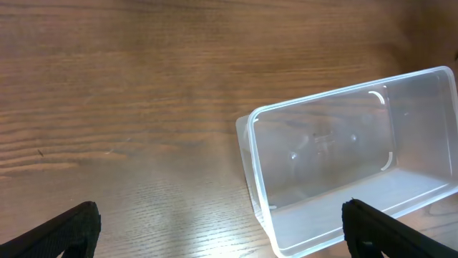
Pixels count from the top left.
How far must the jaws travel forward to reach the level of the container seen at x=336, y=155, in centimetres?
26.9 cm.
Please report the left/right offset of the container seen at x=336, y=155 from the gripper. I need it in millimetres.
Right: 183 mm.
